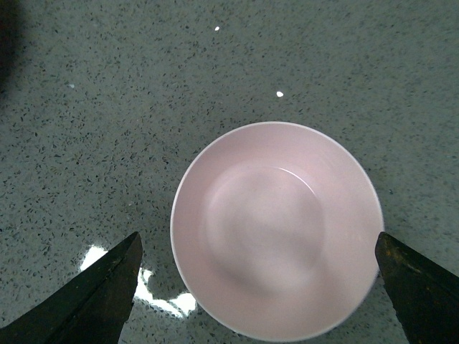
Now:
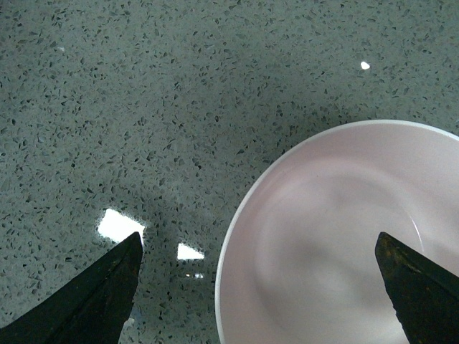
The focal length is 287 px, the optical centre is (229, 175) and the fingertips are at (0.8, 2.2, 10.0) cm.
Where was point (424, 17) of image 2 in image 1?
[317, 63]
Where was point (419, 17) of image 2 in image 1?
[314, 63]
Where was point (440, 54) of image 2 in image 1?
[329, 86]
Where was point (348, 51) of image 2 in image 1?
[268, 85]
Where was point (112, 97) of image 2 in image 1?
[106, 117]
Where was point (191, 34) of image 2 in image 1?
[162, 75]
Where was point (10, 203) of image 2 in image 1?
[30, 190]
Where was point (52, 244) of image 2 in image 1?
[60, 218]
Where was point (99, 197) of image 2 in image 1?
[95, 185]
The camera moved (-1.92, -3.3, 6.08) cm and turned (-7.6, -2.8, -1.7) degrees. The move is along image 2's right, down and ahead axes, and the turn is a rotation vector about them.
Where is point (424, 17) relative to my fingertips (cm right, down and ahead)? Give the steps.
Match in image 1: (317, 63)
Lens distortion: small
Without the rotation = (317, 63) rotated by (7.6, 2.8, 1.7) degrees = (343, 17)
Shift in x = 343 - 424 = -81 px
Pixels from centre = 343 - 229 = 114 px
Depth = (focal length × move right - pixels from centre × move ahead) / shift = (287 × (-1.92) - 114 × 6.08) / (-81) = (-551.04 - 693.12) / (-81) = -1244.16 / (-81) = 15.4 cm
Right of the camera = (x - centre x) × depth / focal length = (424 - 229) × 15.4 / 287 = 10.5 cm
Down from the camera = (y - centre y) × depth / focal length = (17 - 175) × 15.4 / 287 = -8.5 cm
From the fingertips = (right, down, depth) - fingertips = (10.5, -8.5, 15.4) - (0.8, 2.2, 10.0) = (9.7, -10.7, 5.4) cm
Would the fingertips close on that exact spot? no
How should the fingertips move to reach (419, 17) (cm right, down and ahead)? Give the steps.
Match in image 1: (314, 63)
Lens distortion: small
Without the rotation = (314, 63) rotated by (7.6, 2.8, 1.7) degrees = (340, 17)
Shift in x = 340 - 419 = -79 px
Pixels from centre = 340 - 229 = 111 px
Depth = (focal length × move right - pixels from centre × move ahead) / shift = (287 × (-1.92) - 111 × 6.08) / (-79) = (-551.04 - 674.88) / (-79) = -1225.92 / (-79) = 15.5 cm
Right of the camera = (x - centre x) × depth / focal length = (419 - 229) × 15.5 / 287 = 10.3 cm
Down from the camera = (y - centre y) × depth / focal length = (17 - 175) × 15.5 / 287 = -8.5 cm
From the fingertips = (right, down, depth) - fingertips = (10.3, -8.5, 15.5) - (0.8, 2.2, 10.0) = (9.5, -10.7, 5.5) cm
Would the fingertips close on that exact spot? no
